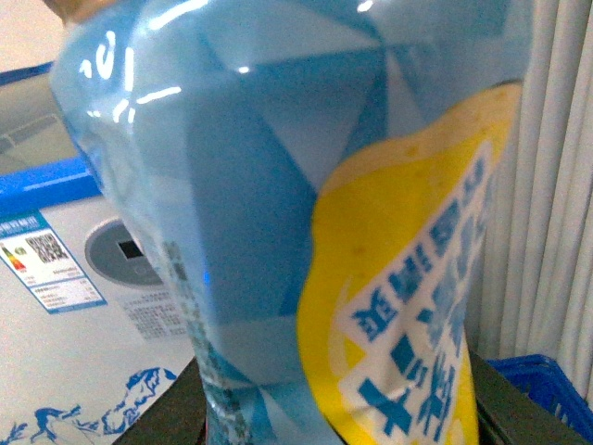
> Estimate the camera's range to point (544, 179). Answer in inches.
16.7 in
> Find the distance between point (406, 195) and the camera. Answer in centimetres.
5.4 cm
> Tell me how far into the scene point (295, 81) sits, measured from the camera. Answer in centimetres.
4.7 cm
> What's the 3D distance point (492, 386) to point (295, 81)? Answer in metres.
0.064 m
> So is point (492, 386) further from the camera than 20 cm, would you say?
no
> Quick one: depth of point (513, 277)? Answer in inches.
21.2 in
